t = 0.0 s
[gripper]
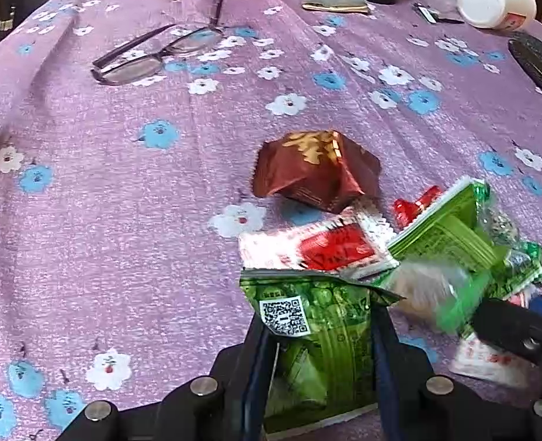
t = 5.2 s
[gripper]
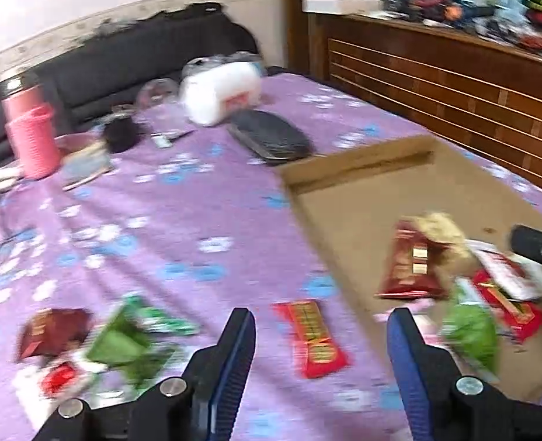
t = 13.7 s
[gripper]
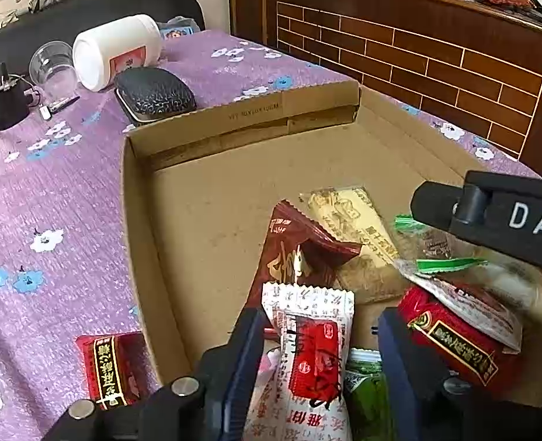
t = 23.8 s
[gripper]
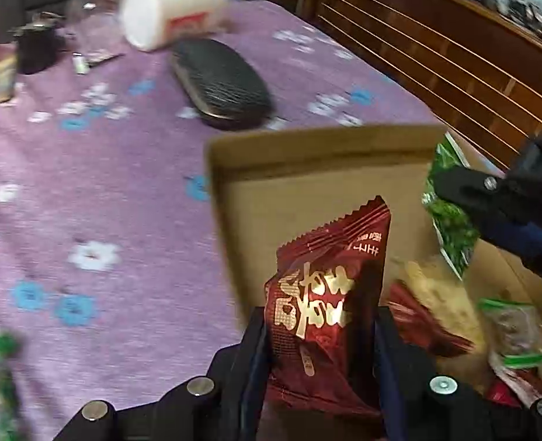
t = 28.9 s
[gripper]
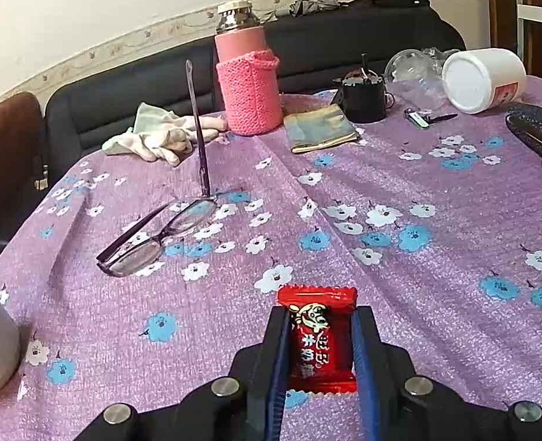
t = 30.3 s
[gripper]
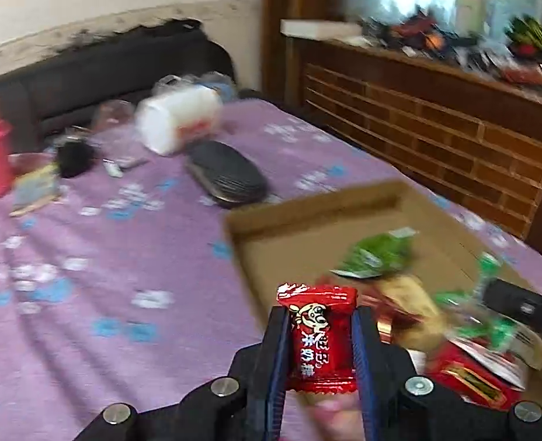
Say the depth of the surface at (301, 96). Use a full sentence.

Along the camera's viewing axis, the surface at (301, 96) is 145 centimetres out.

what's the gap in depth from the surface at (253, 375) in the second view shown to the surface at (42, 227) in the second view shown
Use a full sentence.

The camera's distance to the surface at (42, 227) in the second view shown is greater than its distance to the surface at (253, 375) in the second view shown by 17 centimetres.

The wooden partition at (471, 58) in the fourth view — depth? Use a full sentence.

The image puts the wooden partition at (471, 58) in the fourth view at a depth of 71 centimetres.

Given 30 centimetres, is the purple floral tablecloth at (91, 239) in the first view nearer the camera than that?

Yes

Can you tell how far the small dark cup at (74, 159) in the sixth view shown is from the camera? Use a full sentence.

In camera coordinates, the small dark cup at (74, 159) in the sixth view shown has a depth of 48 centimetres.

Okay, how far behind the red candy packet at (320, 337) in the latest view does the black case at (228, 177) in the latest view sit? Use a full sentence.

How much farther the black case at (228, 177) in the latest view is than the red candy packet at (320, 337) in the latest view from the camera: 28 centimetres.

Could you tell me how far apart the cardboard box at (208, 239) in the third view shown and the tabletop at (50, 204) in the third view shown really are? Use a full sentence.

The real-world distance between the cardboard box at (208, 239) in the third view shown and the tabletop at (50, 204) in the third view shown is approximately 15 centimetres.

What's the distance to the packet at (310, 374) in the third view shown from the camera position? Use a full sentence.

The distance from the camera to the packet at (310, 374) in the third view shown comes out to 11 centimetres.

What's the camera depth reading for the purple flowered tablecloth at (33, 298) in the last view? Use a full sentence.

Seen from the camera, the purple flowered tablecloth at (33, 298) in the last view lies at a depth of 28 centimetres.

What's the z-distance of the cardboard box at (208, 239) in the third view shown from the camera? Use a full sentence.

The depth of the cardboard box at (208, 239) in the third view shown is 21 centimetres.

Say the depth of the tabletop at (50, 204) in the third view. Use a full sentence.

The depth of the tabletop at (50, 204) in the third view is 25 centimetres.

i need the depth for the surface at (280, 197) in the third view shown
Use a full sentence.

The surface at (280, 197) in the third view shown is at a depth of 24 centimetres.

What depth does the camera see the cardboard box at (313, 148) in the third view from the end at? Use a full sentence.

Looking through the camera, the cardboard box at (313, 148) in the third view from the end is about 25 centimetres away.

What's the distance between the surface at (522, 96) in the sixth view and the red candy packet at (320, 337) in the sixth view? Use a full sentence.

Measured point to point, the surface at (522, 96) in the sixth view and the red candy packet at (320, 337) in the sixth view are 87 centimetres apart.

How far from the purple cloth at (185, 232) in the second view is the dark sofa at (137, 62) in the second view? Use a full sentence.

The distance separating the dark sofa at (137, 62) in the second view and the purple cloth at (185, 232) in the second view is roughly 129 centimetres.

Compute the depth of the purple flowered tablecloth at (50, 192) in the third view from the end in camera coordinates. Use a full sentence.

Measured from the camera, the purple flowered tablecloth at (50, 192) in the third view from the end is 22 centimetres away.

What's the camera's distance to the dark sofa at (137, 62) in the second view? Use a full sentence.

The camera depth at the dark sofa at (137, 62) in the second view is 134 centimetres.

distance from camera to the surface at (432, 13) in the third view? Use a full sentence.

The surface at (432, 13) in the third view has a depth from the camera of 70 centimetres.

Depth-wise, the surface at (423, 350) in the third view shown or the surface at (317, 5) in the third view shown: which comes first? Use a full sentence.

Comparing the surface at (423, 350) in the third view shown with the surface at (317, 5) in the third view shown, the nearer to the camera is the surface at (423, 350) in the third view shown.

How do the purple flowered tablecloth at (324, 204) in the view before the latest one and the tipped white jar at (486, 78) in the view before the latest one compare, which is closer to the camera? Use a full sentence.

Of the tipped white jar at (486, 78) in the view before the latest one and the purple flowered tablecloth at (324, 204) in the view before the latest one, the one nearer the lens is the purple flowered tablecloth.

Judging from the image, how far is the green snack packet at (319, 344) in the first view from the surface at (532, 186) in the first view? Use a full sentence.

The surface at (532, 186) in the first view lies at a distance from the green snack packet at (319, 344) in the first view of about 20 centimetres.

